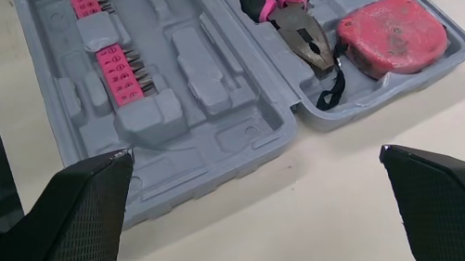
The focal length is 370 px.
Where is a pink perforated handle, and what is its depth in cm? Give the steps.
Location: (121, 79)
Edge pixels: (106, 81), (131, 69)
Apparent size = √((131 − 106)² + (81 − 69)²) = 28 px
Real size ≈ 1.6 cm
Distance from the camera = focal length × real size / apparent size = 370 × 1.6 / 28 = 21.1 cm
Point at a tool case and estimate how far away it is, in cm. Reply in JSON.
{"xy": [232, 86], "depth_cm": 21.7}
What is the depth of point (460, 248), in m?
0.070
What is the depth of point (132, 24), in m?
0.249
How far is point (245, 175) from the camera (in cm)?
20.1
